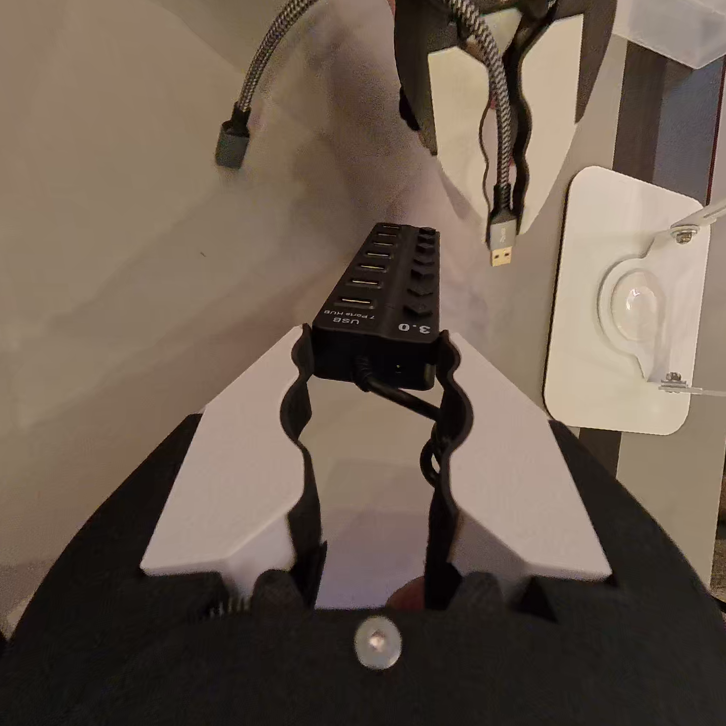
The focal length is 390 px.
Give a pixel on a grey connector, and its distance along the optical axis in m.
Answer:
(231, 146), 0.259 m

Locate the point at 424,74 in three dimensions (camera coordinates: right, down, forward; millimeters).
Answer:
(29, -131, 183)

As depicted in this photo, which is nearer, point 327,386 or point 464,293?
point 327,386

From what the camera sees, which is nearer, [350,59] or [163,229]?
[163,229]

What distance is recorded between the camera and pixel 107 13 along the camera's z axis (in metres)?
0.25

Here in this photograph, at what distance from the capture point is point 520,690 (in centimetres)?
4.4

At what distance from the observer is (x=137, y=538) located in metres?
0.07

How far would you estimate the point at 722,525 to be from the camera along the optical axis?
56.98 inches

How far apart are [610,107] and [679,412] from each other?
0.942ft

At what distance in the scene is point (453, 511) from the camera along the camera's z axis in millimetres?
70

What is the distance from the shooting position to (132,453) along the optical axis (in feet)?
0.85

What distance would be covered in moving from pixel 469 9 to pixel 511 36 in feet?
0.13

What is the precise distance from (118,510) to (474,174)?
207 millimetres

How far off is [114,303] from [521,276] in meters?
0.30

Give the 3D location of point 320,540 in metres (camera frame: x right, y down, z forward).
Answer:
(-0.029, 0.127, 0.277)

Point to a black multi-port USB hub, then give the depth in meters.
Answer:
(389, 289), 0.156 meters

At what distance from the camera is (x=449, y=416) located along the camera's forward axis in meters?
0.11

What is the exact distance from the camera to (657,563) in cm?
6.1
